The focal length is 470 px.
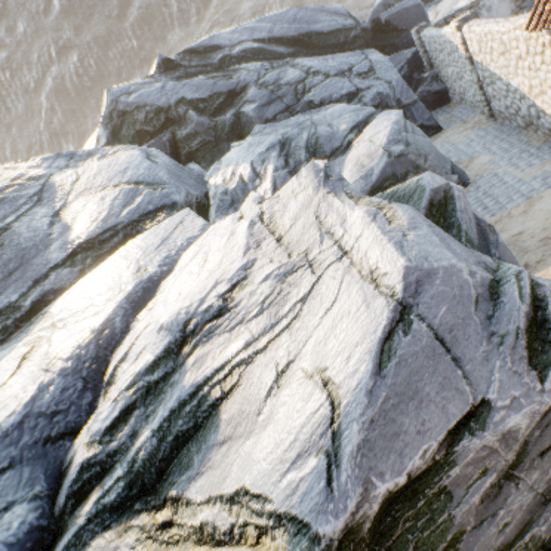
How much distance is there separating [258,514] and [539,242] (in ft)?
23.0

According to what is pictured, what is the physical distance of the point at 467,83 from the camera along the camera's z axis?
15514 millimetres

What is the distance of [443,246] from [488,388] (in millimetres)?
1239

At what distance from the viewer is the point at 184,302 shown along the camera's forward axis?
535 cm

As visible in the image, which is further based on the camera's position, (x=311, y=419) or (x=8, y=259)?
(x=8, y=259)

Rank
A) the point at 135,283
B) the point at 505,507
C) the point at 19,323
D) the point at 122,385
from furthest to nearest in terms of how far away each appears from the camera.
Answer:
the point at 19,323 → the point at 135,283 → the point at 122,385 → the point at 505,507

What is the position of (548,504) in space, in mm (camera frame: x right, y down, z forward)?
(2135, 1778, 3501)

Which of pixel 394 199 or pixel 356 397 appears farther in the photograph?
pixel 394 199

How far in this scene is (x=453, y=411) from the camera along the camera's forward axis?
3024mm

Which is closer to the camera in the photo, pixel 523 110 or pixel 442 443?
pixel 442 443

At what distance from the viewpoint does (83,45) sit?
82.4 meters

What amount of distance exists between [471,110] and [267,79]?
7.86 metres

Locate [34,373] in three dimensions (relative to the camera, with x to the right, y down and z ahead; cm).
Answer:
(-305, 126, 660)

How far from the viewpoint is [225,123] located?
1771 centimetres

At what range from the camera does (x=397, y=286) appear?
350cm

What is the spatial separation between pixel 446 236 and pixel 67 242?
8836 mm

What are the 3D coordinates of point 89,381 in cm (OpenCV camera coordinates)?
(-226, 131, 628)

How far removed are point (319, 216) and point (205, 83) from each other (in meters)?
15.6

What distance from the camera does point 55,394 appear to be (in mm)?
6202

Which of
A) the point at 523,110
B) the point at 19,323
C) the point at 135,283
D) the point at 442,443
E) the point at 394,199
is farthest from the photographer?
the point at 523,110

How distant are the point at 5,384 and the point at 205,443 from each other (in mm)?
3879

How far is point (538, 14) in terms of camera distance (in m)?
7.98

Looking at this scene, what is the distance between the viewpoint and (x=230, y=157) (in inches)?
558
